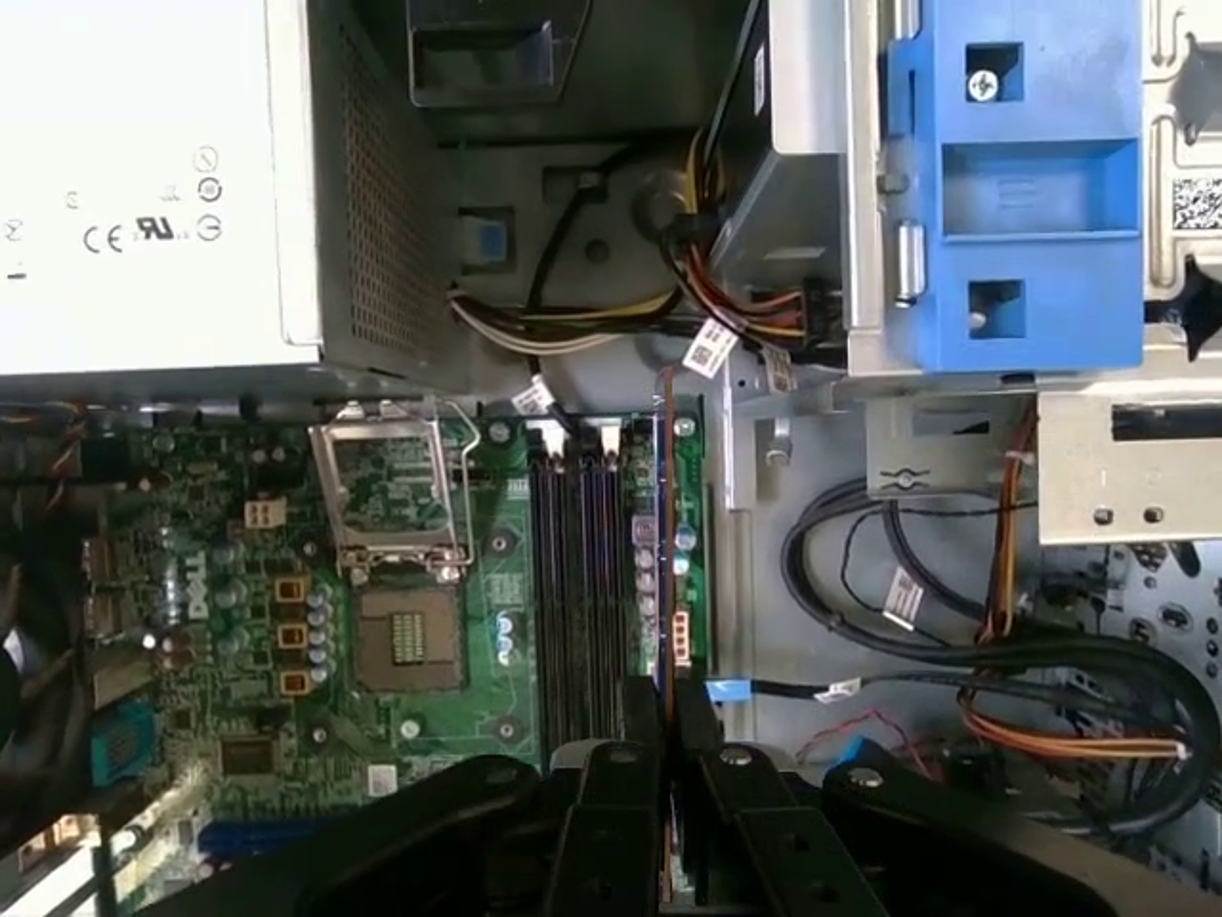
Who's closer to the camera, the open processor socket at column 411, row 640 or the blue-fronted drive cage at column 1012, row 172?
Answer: Of the open processor socket at column 411, row 640 and the blue-fronted drive cage at column 1012, row 172, the shallower in depth is the blue-fronted drive cage.
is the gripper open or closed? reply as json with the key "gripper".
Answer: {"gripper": "closed"}
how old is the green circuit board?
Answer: i can't tell its age from a photo.
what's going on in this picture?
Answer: a black gripper is holding a thin, flat piece edge-on over the inside of an open computer case, with a green dell motherboard, cables and metal housings in view.
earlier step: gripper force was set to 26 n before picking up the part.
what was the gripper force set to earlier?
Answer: 26 n
